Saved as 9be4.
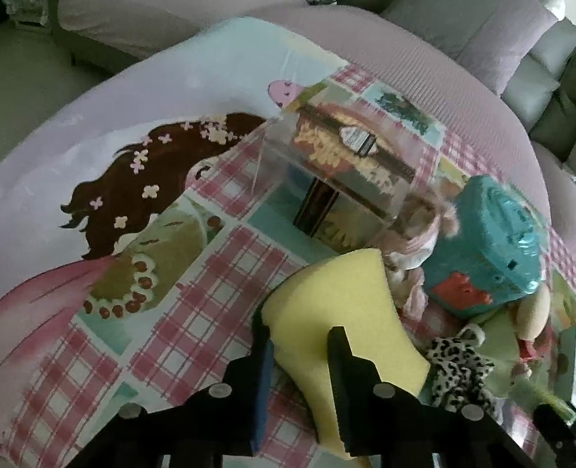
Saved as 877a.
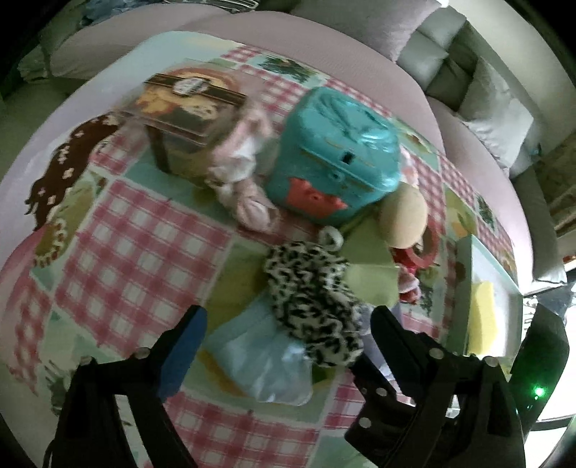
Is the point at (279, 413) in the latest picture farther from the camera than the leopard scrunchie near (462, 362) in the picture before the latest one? No
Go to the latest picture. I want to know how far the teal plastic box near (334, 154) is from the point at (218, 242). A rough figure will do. ~4 inches
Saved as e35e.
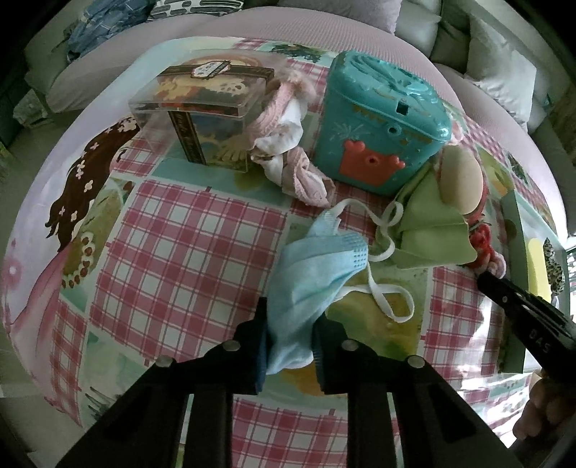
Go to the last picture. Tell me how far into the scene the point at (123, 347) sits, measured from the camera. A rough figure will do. ~4 inches
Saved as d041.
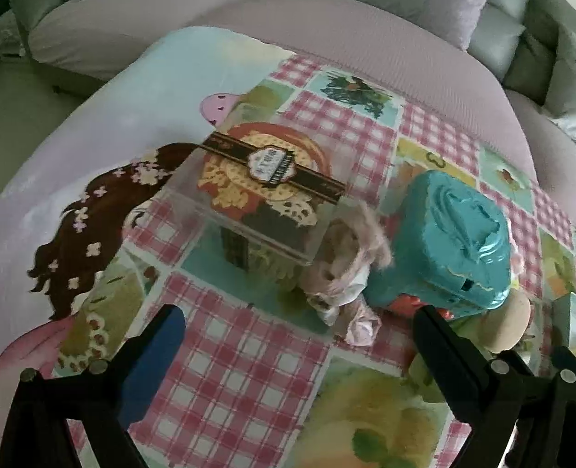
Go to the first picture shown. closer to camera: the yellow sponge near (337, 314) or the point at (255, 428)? The point at (255, 428)
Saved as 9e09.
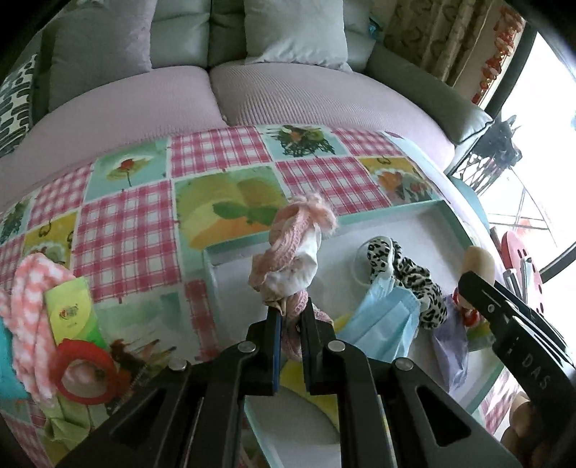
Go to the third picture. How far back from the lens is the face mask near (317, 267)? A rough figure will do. ~4 inches
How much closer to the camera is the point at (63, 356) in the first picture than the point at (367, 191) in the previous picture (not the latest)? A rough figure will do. 5 inches
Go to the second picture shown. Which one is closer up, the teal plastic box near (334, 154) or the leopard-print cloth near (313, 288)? The teal plastic box
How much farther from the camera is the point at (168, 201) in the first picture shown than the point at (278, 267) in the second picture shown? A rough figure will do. 2 inches
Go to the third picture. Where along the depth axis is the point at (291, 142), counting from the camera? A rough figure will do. ~5 inches
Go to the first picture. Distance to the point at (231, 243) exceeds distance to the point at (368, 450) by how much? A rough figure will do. ~6 inches
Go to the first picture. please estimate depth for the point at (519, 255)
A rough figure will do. ~6 inches
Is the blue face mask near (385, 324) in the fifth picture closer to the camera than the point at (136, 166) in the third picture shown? Yes
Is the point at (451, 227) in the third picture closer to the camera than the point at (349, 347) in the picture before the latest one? Yes
